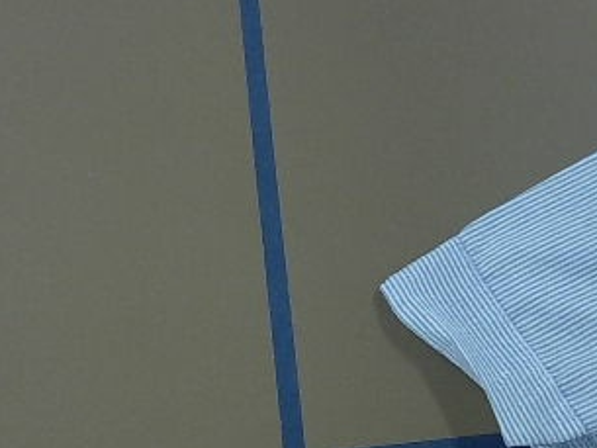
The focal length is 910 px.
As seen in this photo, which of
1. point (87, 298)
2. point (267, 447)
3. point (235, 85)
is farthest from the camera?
point (235, 85)

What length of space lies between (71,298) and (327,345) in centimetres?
12.4

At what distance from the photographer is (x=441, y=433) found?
40.1 centimetres

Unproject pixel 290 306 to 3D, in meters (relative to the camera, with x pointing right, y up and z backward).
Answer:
(-0.004, -0.039, -0.425)

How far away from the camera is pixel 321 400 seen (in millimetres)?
409

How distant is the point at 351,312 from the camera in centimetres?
42.2

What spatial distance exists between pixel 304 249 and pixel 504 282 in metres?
0.094

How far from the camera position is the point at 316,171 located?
1.463 feet

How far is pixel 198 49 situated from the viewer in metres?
0.471

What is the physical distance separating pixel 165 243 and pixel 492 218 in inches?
6.12

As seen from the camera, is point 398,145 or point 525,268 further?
point 398,145

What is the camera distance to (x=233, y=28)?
47.4cm

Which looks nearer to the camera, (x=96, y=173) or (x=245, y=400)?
(x=245, y=400)

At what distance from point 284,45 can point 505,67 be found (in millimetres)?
111

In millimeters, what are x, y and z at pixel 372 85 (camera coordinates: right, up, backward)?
(37, 69, -459)

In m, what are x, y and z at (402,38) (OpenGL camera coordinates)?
(0.052, 0.093, -0.467)

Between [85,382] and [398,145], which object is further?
[398,145]

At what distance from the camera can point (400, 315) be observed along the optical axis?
1.356 ft

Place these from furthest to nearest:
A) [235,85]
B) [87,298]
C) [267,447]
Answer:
[235,85], [87,298], [267,447]

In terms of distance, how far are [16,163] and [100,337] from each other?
0.101 metres

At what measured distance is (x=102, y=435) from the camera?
1.345ft

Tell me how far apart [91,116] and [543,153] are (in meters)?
0.224

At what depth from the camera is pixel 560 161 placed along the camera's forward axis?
442 mm
